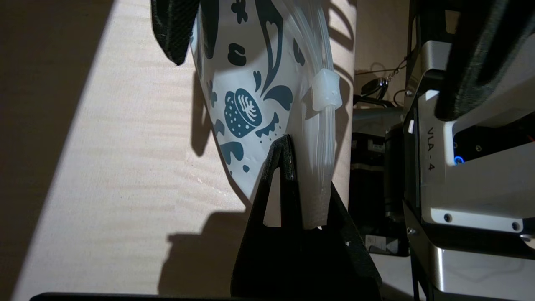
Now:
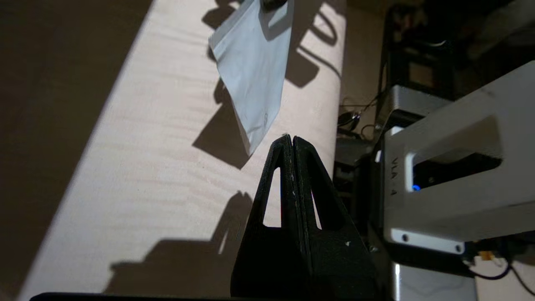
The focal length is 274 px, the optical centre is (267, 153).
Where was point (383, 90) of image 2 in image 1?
[414, 49]
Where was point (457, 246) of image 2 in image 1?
[514, 224]
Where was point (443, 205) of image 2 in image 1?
[493, 180]
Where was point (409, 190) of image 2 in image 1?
[451, 163]
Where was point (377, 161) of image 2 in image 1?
[410, 132]
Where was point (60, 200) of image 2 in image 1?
[39, 216]
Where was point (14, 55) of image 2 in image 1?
out of view
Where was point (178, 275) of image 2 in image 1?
[171, 289]
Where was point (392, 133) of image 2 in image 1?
[426, 98]
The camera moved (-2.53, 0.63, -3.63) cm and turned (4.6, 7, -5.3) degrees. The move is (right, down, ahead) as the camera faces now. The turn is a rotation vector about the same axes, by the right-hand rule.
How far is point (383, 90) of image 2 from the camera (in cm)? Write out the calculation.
Same point in image 1: (414, 49)
Lens distortion: small
Without the rotation = (414, 49) rotated by (-4.6, -7, 5.3) degrees = (378, 90)
Parallax in x = 378 - 383 = -5 px, too small to triangulate
Depth by eye: about 52.5 cm
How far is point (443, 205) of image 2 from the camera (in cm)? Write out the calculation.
Same point in image 1: (493, 180)
Lens distortion: small
Without the rotation = (493, 180) rotated by (-4.6, -7, 5.3) degrees = (440, 217)
Parallax in y = 217 - 205 = 12 px
Pixels from centre = 217 - 153 = 64 px
Depth = (focal length * move down - pixels from centre * move ahead) / parallax = (274 * 0.63 - 64 * (-3.63)) / 12 = (172.62 - (-232.32)) / 12 = 404.94 / 12 = 33.7 cm
